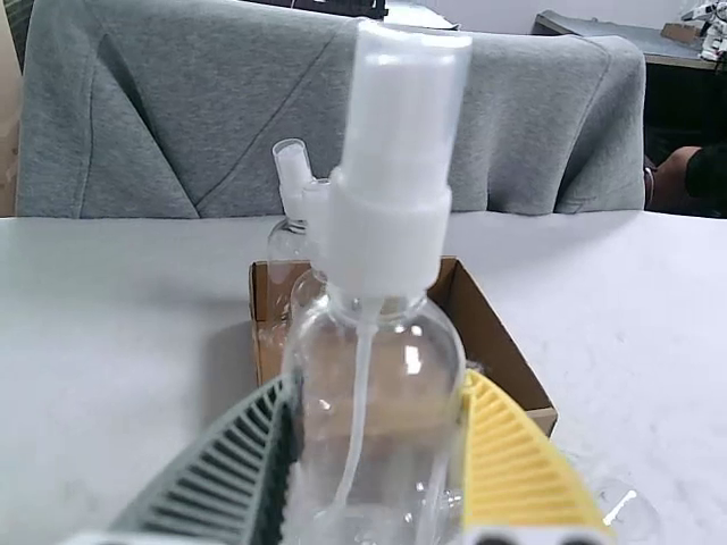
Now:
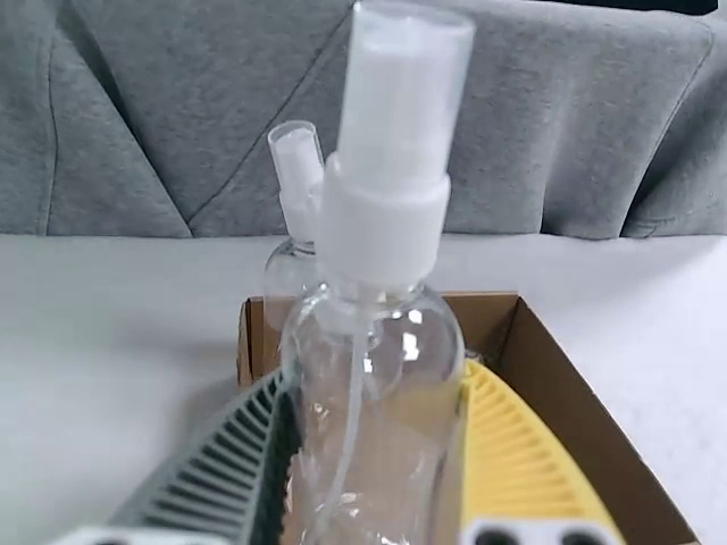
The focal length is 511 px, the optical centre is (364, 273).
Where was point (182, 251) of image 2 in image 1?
[190, 229]
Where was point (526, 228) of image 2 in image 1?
[474, 207]
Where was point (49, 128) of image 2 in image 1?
[88, 134]
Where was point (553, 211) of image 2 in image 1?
[497, 193]
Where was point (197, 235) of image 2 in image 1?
[203, 216]
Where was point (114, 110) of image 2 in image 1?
[140, 119]
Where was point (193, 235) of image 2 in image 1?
[200, 216]
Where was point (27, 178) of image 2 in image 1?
[68, 173]
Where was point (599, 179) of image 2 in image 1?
[530, 167]
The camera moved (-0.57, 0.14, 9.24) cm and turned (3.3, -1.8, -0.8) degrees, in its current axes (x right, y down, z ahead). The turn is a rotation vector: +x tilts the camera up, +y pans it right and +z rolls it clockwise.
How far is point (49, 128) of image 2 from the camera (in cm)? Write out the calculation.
Same point in image 1: (88, 134)
Lens distortion: small
Without the rotation = (88, 134) rotated by (-3.3, 1.8, 0.8) degrees = (114, 164)
Disparity in x = 114 − 49 = 65 px
Pixels from centre = 114 − 364 = -250 px
Depth = (focal length × move right − pixels from centre × move ahead) / disparity = (511 × (-0.57) − (-250) × 9.24) / 65 = (-291.27 − (-2310)) / 65 = 2018.73 / 65 = 31.1 cm
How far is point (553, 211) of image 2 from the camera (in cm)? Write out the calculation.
Same point in image 1: (497, 193)
Lens distortion: small
Without the rotation = (497, 193) rotated by (-3.3, 1.8, 0.8) degrees = (514, 224)
Disparity in x = 514 − 553 = -39 px
Pixels from centre = 514 − 364 = 150 px
Depth = (focal length × move right − pixels from centre × move ahead) / disparity = (511 × (-0.57) − 150 × 9.24) / (-39) = (-291.27 − 1386) / (-39) = -1677.27 / (-39) = 43.0 cm
